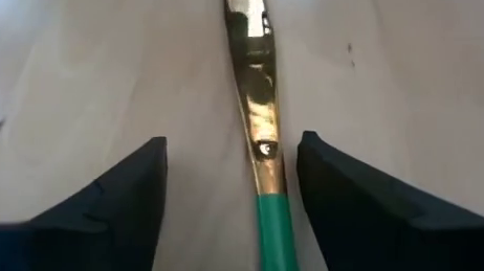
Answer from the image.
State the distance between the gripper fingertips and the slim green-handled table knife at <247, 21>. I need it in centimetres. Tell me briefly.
That's about 4.3 centimeters.
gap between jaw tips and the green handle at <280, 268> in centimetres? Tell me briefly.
Around 4.2 centimeters to the green handle at <280, 268>.
